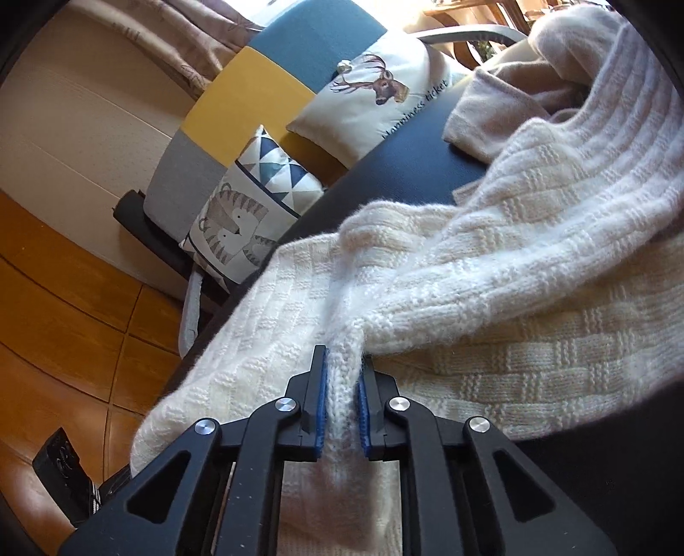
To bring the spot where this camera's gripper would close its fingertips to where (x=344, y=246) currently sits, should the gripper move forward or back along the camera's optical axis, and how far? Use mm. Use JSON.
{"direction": "forward", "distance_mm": 81}

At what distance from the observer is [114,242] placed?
1026 millimetres

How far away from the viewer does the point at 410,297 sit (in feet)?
0.36

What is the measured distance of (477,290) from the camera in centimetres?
9.6

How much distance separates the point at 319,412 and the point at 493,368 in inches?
3.29

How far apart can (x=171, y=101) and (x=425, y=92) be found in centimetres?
100.1

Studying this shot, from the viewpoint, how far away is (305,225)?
368mm

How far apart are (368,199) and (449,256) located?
18.8 centimetres

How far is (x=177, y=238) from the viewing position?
0.89 metres

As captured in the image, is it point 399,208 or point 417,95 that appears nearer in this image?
point 399,208

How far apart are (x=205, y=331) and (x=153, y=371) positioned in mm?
838

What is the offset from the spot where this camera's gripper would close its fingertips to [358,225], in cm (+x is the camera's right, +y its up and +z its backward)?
(1.5, 8.0, -6.7)

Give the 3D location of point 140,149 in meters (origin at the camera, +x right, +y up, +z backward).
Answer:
(-0.897, 0.605, -0.813)

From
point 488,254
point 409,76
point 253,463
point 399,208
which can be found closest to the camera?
point 253,463

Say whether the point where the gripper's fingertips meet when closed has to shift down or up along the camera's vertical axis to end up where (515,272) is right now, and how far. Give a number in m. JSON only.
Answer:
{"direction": "up", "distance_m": 0.041}

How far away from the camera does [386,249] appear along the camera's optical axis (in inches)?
6.94

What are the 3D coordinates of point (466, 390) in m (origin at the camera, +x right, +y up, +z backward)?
(0.063, -0.053, -0.109)

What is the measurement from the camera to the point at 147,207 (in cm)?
82.5

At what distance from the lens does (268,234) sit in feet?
2.54

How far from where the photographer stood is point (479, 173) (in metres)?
0.20

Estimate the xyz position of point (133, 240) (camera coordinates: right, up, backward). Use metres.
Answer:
(-1.091, 0.226, -1.070)

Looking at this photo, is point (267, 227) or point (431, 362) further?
point (267, 227)

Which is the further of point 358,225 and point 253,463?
point 358,225

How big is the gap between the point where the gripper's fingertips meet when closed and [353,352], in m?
0.03

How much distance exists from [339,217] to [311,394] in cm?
26.4

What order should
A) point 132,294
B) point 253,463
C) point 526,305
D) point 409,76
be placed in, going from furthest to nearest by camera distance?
point 132,294 > point 409,76 > point 526,305 > point 253,463

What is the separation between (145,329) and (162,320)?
141 millimetres
